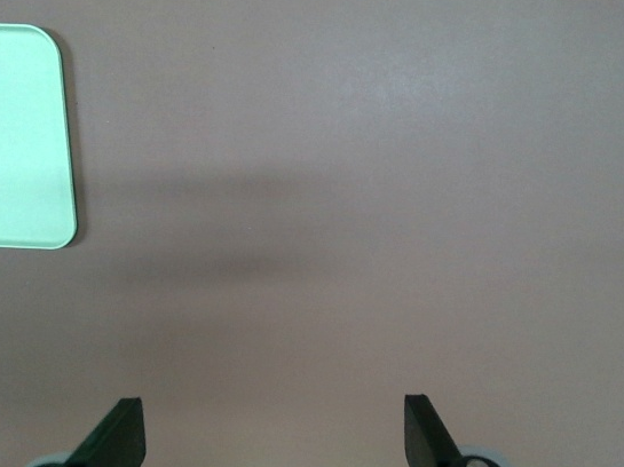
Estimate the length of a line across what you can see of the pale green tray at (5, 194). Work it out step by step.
Real size ≈ 27.3 cm
Opposite edges: (5, 24), (5, 246)
Size in pixels = 246 − 24 = 222 px
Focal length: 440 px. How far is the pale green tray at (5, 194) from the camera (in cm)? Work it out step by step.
Depth = focal length × real size / size in pixels = 440 × 27.3 / 222 = 54.1 cm
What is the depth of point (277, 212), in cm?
55.5
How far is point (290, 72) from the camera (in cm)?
51.0
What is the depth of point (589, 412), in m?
0.611
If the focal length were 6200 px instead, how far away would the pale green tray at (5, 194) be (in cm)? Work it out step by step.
Depth = focal length × real size / size in pixels = 6200 × 27.3 / 222 = 762.4 cm
